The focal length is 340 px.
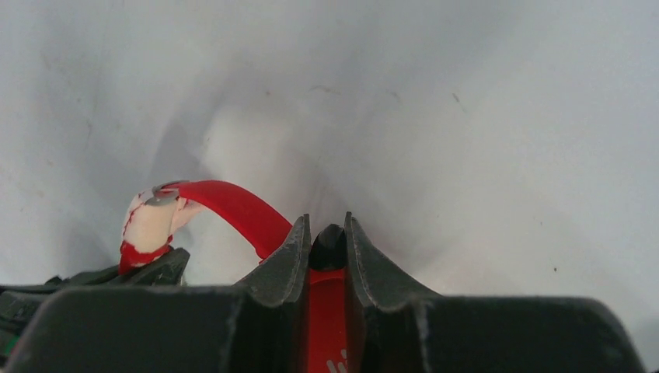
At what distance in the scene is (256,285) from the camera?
0.252 ft

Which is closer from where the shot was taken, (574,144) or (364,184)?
(574,144)

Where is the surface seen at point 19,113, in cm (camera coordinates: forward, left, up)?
(32.7, 30.8, 7.2)

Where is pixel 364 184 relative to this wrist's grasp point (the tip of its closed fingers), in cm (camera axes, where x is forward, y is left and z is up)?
(5.8, -2.1, 1.8)

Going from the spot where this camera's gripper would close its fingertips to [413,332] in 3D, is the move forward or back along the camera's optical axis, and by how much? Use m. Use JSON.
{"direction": "back", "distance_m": 0.112}

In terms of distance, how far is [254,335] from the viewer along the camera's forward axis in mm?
43

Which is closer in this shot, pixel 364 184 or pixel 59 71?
pixel 364 184

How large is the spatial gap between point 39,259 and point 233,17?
41.4 cm

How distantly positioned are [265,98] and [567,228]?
18.7 cm

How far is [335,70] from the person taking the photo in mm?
192

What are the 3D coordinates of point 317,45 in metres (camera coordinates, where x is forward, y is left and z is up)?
(0.191, 0.009, 0.081)

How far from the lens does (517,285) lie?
0.623 ft

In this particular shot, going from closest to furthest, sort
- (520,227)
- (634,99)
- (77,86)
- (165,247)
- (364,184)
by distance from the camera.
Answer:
(634,99) < (520,227) < (364,184) < (165,247) < (77,86)

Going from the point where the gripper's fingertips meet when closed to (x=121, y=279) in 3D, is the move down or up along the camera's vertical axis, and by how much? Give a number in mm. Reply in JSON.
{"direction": "down", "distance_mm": 44}

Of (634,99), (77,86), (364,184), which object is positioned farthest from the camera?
(77,86)

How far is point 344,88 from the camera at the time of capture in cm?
19.3

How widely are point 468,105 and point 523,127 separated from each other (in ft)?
0.093

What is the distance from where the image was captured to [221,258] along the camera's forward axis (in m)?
0.280

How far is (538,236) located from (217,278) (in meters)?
0.243

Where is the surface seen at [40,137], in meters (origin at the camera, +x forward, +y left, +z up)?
(0.327, 0.288, 0.048)

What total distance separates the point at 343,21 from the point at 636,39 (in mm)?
131

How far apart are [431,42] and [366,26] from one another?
0.036 metres

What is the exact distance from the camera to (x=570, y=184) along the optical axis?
16.4cm

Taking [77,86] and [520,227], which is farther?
[77,86]

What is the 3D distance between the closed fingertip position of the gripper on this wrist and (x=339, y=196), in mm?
68

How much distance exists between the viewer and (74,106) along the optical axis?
0.292 metres

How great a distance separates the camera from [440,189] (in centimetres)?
19.0
